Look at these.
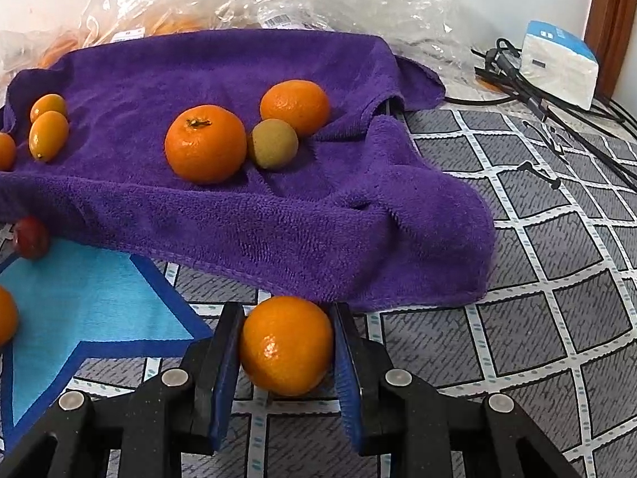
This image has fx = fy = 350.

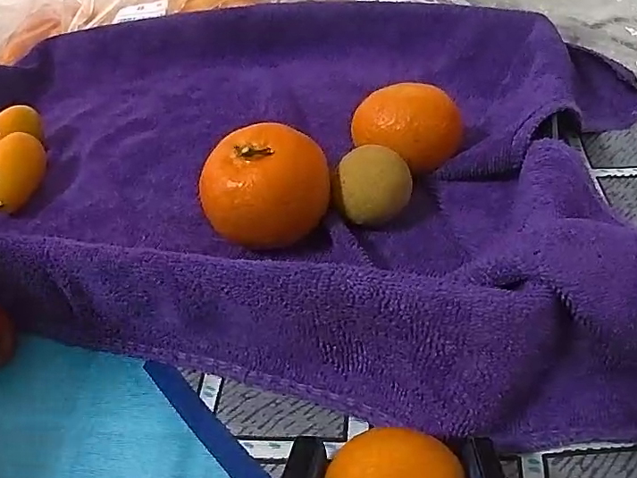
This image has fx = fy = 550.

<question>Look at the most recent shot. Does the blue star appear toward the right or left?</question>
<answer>Left.</answer>
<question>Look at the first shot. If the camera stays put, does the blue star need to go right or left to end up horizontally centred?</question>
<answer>Right.</answer>
